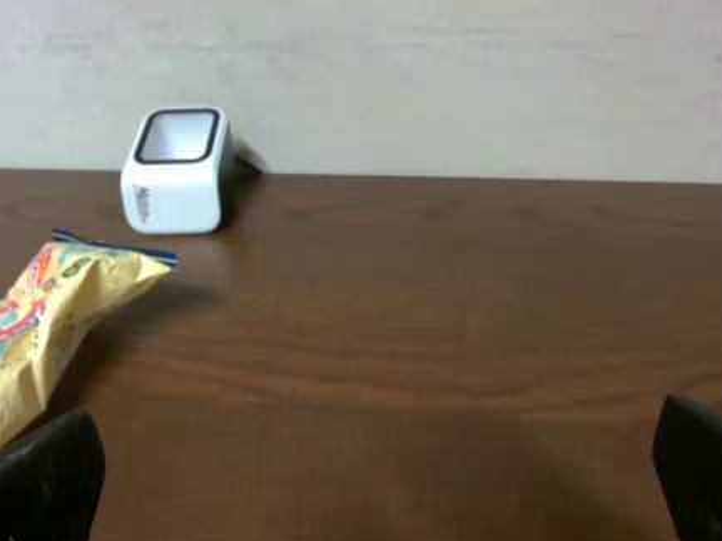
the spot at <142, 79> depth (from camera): 58.7 centimetres.
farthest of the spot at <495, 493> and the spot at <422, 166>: The spot at <422, 166>.
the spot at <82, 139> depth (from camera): 63.3 centimetres.
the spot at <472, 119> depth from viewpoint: 57.2 centimetres.
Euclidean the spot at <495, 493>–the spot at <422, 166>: 40.5 centimetres.
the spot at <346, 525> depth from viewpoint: 25.9 centimetres.
